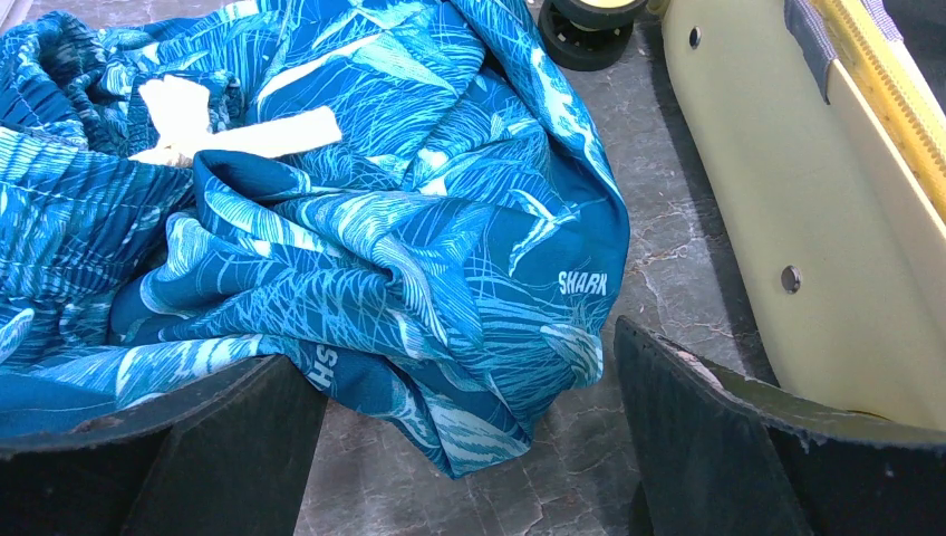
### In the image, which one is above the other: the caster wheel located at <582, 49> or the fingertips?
The caster wheel located at <582, 49>.

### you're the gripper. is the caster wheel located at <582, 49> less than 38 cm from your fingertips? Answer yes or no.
Yes.

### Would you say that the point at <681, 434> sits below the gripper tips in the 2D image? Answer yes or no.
Yes.

